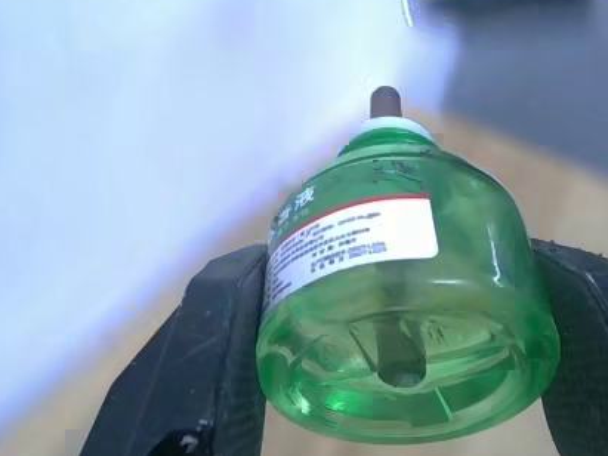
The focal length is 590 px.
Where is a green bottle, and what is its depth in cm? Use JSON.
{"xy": [410, 330], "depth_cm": 7.5}
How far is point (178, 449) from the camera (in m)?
0.059
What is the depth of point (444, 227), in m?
0.076
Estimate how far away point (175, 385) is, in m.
0.063
